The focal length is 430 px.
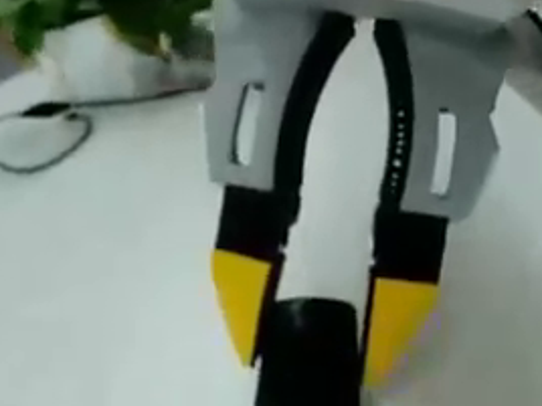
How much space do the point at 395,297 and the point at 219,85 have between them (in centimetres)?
8.9

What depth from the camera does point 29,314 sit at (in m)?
0.228

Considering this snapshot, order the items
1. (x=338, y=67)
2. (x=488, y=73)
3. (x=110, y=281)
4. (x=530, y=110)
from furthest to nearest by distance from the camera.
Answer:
1. (x=338, y=67)
2. (x=530, y=110)
3. (x=110, y=281)
4. (x=488, y=73)

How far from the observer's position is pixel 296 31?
0.124m

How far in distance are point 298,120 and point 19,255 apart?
24.8 cm

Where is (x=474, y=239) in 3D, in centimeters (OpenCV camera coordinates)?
(13.6, 1.8, 26.6)

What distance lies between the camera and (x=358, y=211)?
29.4cm

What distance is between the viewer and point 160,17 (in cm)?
48.0

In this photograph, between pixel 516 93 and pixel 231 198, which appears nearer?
pixel 231 198

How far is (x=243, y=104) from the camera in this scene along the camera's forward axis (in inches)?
5.29

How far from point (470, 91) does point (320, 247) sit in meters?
0.159

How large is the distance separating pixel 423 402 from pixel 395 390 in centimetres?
1.4

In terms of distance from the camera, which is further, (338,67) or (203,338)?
(338,67)

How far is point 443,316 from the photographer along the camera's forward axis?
20.9cm

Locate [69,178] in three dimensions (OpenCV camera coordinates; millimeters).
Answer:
(-186, -35, 374)

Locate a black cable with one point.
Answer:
[27,170]

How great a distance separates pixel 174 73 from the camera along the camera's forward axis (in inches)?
21.26

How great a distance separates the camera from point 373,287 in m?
0.134
